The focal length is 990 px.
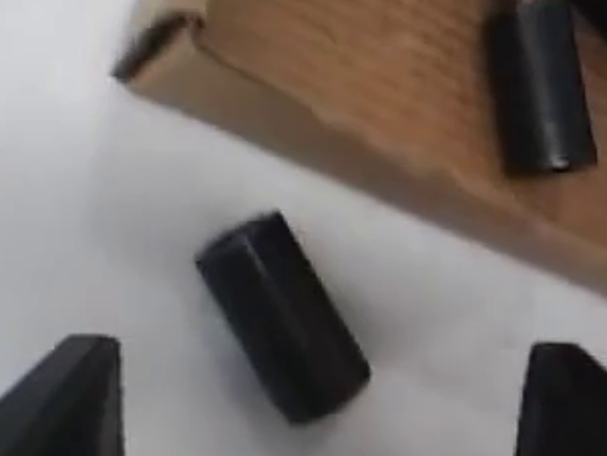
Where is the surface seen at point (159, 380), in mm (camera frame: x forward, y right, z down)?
(178, -25, 27)

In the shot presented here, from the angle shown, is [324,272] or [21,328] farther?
[324,272]

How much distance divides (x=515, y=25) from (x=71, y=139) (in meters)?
0.091

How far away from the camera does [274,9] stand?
192 millimetres

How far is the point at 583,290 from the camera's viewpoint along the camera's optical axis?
21.6 centimetres

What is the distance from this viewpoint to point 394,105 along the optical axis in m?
0.200

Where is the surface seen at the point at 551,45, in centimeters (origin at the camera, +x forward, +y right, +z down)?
(19.8, 5.0, -3.7)

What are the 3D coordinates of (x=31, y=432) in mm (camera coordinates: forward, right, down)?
(93, -25, 19)

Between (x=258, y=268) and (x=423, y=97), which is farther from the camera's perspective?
(x=423, y=97)

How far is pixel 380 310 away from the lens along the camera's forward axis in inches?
7.73

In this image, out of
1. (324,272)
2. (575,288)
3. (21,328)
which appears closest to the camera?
(21,328)

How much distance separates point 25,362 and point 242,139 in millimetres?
56

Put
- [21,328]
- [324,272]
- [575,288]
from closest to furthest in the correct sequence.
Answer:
[21,328] < [324,272] < [575,288]

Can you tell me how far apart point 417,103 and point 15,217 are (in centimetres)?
8.2

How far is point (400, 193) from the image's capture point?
19.0 centimetres

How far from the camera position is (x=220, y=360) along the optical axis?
0.600 feet

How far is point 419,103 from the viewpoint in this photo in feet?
0.663

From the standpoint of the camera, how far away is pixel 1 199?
0.559 feet

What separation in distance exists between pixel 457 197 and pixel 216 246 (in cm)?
4.4

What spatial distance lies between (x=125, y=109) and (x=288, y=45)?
35mm

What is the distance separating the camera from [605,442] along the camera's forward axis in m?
0.093

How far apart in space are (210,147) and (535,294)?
0.077 m

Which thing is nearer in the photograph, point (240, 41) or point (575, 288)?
point (240, 41)
